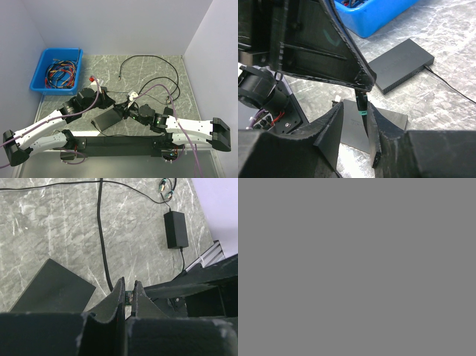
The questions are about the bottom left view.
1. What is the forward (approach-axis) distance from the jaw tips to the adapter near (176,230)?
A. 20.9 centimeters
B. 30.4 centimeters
B
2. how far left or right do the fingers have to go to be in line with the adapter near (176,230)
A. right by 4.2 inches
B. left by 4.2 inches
A
